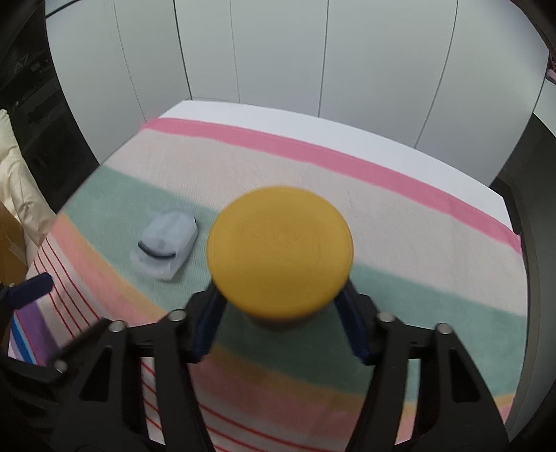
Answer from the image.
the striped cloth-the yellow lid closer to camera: The yellow lid.
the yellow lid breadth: 56 mm.
